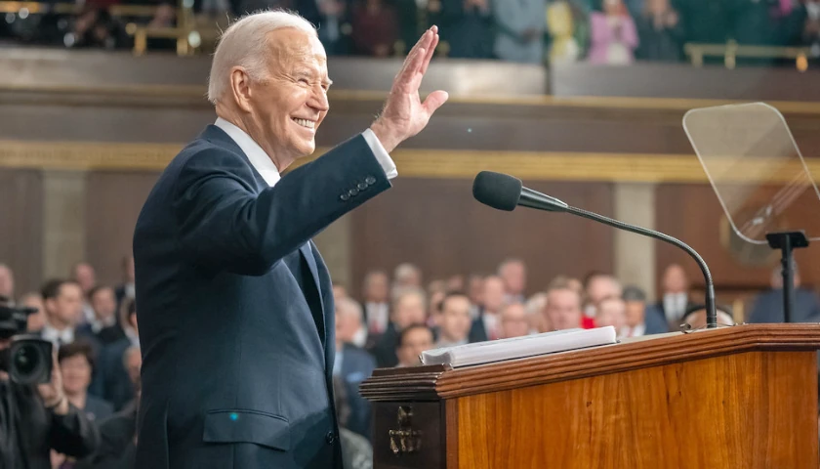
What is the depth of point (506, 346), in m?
3.439
